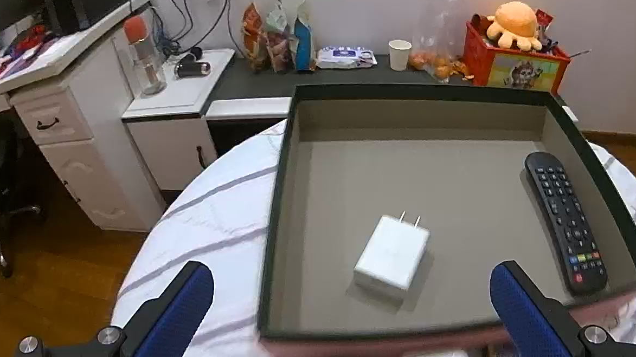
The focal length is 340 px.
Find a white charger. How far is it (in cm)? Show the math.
Position in the image: (392, 259)
Edges: (366, 244), (417, 269)
Span in the image = √((417 − 366)² + (269 − 244)²) = 57 px
Actual span ≈ 4.0 cm
Distance from the camera = focal length × actual span / span in the image = 340 × 4.0 / 57 = 23.9 cm
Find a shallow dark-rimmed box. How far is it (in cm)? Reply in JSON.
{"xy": [303, 158], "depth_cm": 32.0}
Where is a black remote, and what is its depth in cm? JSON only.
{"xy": [565, 223], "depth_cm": 24.6}
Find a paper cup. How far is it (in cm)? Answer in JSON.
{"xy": [399, 55], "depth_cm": 104.1}
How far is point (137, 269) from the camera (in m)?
0.236
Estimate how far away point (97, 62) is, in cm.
72.5
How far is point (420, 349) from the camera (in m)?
0.168
